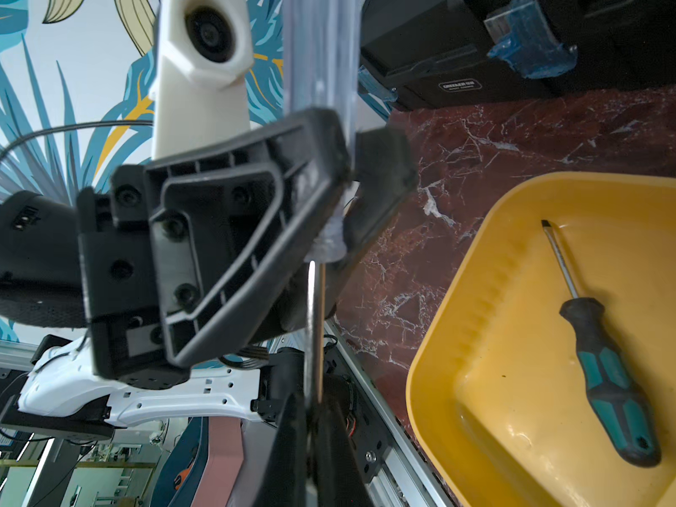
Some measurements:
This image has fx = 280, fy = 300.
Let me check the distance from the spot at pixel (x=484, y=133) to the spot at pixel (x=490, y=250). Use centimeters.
19 cm

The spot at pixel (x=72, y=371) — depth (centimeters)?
26 cm

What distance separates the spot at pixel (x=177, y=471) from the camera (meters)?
0.72 m

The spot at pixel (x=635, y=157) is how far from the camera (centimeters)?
26 cm

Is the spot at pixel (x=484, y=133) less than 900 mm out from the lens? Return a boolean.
true

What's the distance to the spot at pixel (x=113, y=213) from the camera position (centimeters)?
9 cm

